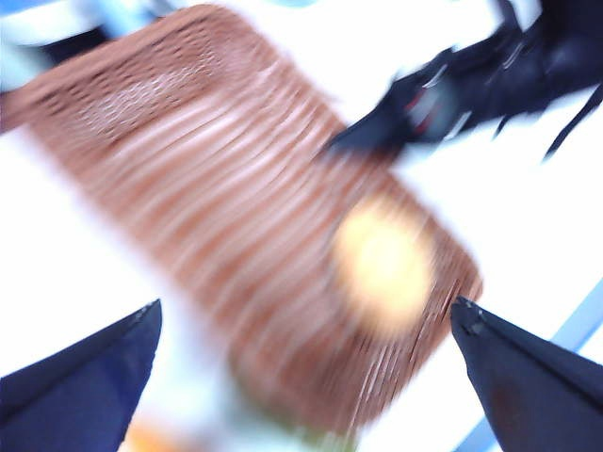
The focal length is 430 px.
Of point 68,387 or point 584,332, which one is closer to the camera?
point 68,387

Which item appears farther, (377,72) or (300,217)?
(377,72)

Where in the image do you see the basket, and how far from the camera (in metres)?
(217, 206), 0.355 metres

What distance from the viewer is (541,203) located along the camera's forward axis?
518 millimetres

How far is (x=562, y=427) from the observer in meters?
0.07

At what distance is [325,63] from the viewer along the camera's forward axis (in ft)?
1.91

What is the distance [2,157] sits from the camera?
0.43 meters

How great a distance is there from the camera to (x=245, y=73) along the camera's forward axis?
407 millimetres

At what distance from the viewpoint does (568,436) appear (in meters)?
0.06

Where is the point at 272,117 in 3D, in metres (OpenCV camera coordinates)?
(-0.034, -0.103, 0.403)

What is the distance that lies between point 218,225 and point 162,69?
0.14 meters

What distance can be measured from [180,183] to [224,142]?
0.06 metres

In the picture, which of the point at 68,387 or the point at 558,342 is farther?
the point at 558,342

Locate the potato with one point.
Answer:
[382,264]

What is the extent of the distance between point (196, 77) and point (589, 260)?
46.3 cm

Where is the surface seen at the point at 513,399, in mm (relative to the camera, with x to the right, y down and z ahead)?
(36, 30, 75)

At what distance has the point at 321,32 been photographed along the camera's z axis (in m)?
0.62

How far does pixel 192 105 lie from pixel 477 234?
33.2 centimetres

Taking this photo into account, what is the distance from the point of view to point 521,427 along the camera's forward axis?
7.6 centimetres
